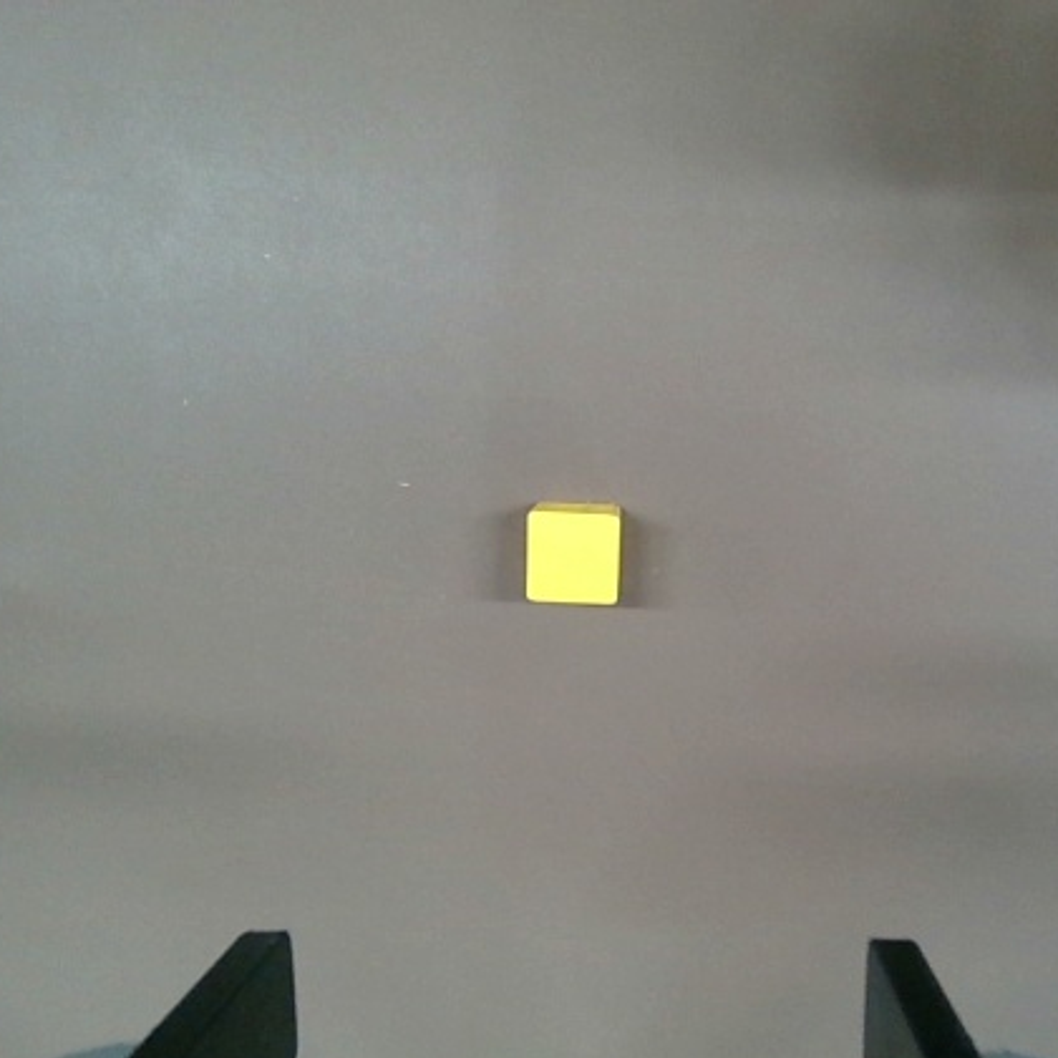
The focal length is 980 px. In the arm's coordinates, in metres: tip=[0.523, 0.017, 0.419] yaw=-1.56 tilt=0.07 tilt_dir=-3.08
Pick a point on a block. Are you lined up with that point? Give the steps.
Block: pixel (573, 540)
Spot straight below the gripper: (625, 579)
Offset right in the picture ~ -0.027 m
Offset up in the picture ~ 0.029 m
Picture right, in the arm's axes = (cos(yaw), sin(yaw)) = (cos(-1.56), sin(-1.56)) = (0.011, -1.000)
Picture up, in the arm's axes = (-sin(yaw), cos(yaw)) = (1.000, 0.011)
Move = offset right * picture right + offset up * picture up = -0.027 * (0.011, -1.000) + 0.029 * (1.000, 0.011) = (0.029, 0.027) m
Target = tip + move = (0.523, 0.017) + (0.029, 0.027) = (0.552, 0.044) m
Length of the move = sqrt(0.029**2 + 0.027**2) = 0.040 m
Lined up (within 0.02 m)? 0.040 >= 0.02, so no
